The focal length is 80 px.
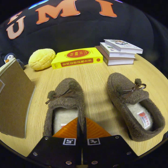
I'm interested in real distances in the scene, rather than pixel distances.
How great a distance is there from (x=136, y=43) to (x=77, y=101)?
0.796 m

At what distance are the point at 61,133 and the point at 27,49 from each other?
0.799 m

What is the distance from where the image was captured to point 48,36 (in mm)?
451

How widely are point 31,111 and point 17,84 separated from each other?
0.111 meters

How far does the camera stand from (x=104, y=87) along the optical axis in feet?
0.791

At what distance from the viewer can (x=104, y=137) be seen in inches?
2.47

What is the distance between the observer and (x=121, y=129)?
0.430 ft

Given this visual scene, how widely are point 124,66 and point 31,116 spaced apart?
448 millimetres

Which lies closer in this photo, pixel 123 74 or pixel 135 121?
pixel 135 121

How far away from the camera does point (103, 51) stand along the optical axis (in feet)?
1.285

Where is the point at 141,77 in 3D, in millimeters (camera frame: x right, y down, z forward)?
(237, -32, 250)

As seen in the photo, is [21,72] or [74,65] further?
[74,65]

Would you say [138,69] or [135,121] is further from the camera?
[138,69]

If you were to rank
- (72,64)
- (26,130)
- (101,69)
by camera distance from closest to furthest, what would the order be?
(26,130)
(101,69)
(72,64)

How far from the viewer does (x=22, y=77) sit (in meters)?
0.203

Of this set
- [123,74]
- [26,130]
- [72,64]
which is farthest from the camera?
[72,64]

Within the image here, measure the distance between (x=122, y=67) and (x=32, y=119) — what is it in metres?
0.423

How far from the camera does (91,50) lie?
1.359 ft

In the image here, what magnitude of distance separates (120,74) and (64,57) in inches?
12.26

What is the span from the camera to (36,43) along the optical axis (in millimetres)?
476

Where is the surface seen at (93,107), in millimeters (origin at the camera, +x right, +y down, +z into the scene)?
(24, 71, 192)

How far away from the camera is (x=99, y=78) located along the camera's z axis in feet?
0.917

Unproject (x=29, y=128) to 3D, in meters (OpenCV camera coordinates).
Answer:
(-0.163, 0.153, 0.145)
